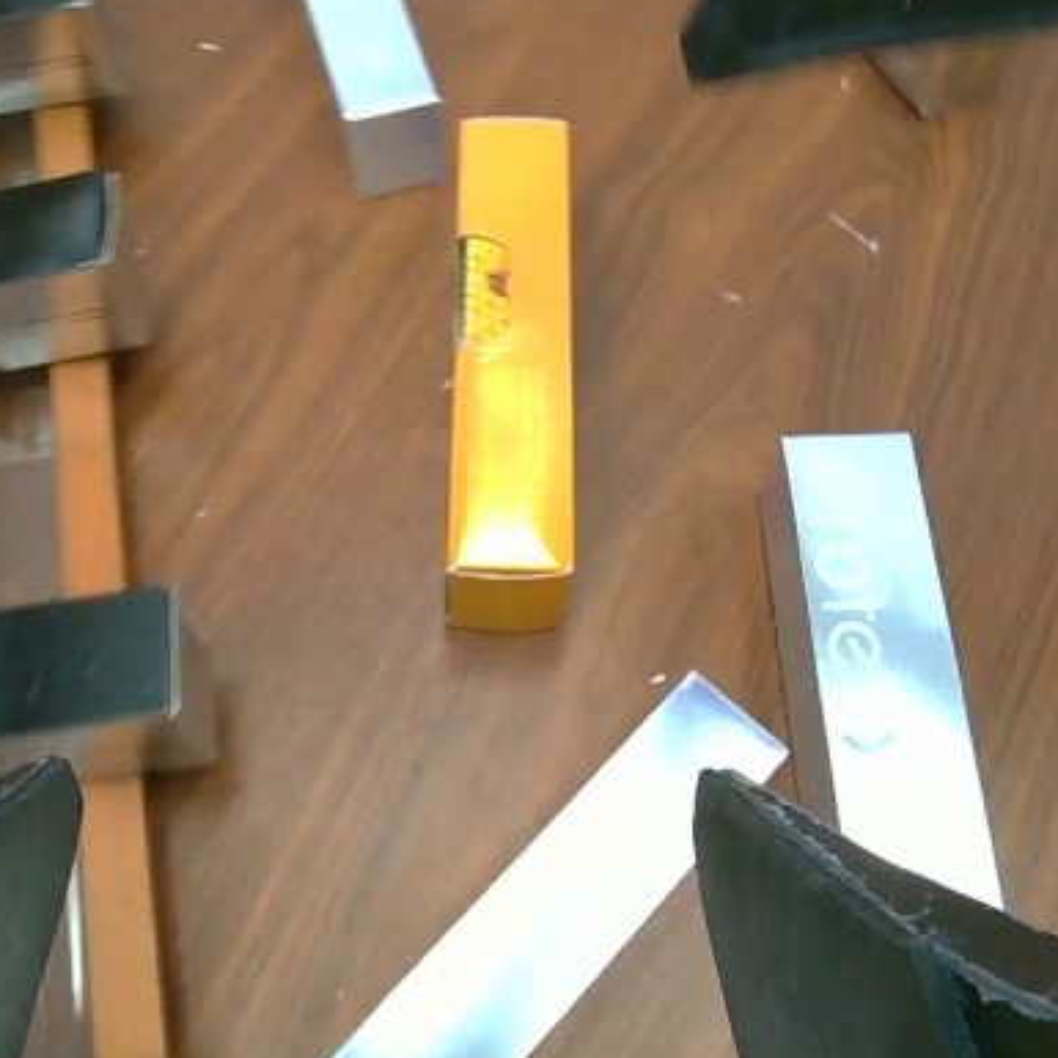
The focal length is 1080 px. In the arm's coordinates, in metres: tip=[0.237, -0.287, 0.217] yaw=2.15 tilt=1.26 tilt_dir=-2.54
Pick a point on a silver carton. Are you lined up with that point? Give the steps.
Silver carton: pixel (534, 935)
Going straight down, the gripper lands at: (445, 936)
Offset right in the picture ≈ 0.024 m
Offset up in the picture ≈ 0.000 m
Picture right, in the arm's axes = (cos(yaw), sin(yaw)) = (cos(2.15), sin(2.15)) = (-0.547, 0.837)
Picture up, in the arm's axes = (-sin(yaw), cos(yaw)) = (-0.837, -0.547)
Move = offset right × picture right + offset up × picture up = 0.024 × (-0.547, 0.837) + 0.000 × (-0.837, -0.547) = (-0.013, 0.020) m
New position = tip + move = (0.237, -0.287) + (-0.013, 0.020) = (0.224, -0.267) m
Length of the move = √((-0.013)² + 0.020²) = 0.024 m
Lined up (within 0.02 m)? 0.024 ≥ 0.02, so no
